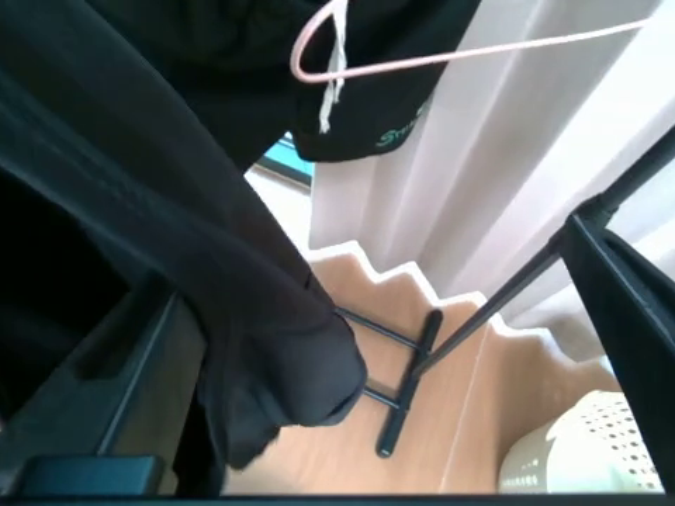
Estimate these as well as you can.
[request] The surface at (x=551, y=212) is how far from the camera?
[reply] From where the picture was taken, the surface at (x=551, y=212) is about 86.3 cm away.
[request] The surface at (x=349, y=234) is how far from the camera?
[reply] From where the picture was taken, the surface at (x=349, y=234) is about 123.6 cm away.
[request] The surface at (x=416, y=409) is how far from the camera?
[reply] From where the picture was taken, the surface at (x=416, y=409) is about 112.1 cm away.
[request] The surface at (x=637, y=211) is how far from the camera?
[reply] From where the picture was taken, the surface at (x=637, y=211) is about 73.5 cm away.
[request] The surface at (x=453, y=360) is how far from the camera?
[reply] From where the picture was taken, the surface at (x=453, y=360) is about 119.0 cm away.
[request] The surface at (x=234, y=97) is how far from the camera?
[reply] From where the picture was taken, the surface at (x=234, y=97) is about 44.4 cm away.
